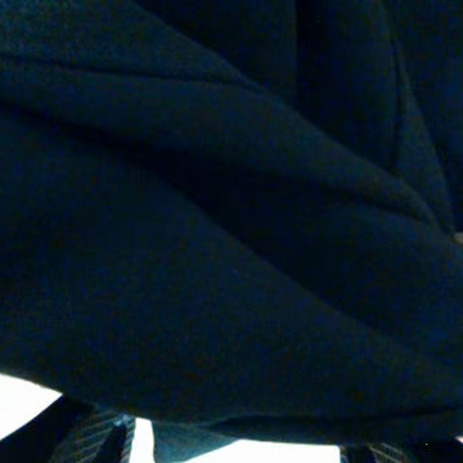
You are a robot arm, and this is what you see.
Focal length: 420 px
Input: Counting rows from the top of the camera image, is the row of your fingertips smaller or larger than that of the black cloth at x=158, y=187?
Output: larger
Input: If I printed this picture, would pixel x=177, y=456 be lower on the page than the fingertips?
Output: yes
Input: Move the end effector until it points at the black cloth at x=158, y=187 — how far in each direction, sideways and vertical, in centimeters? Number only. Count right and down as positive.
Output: -1.4, -4.7
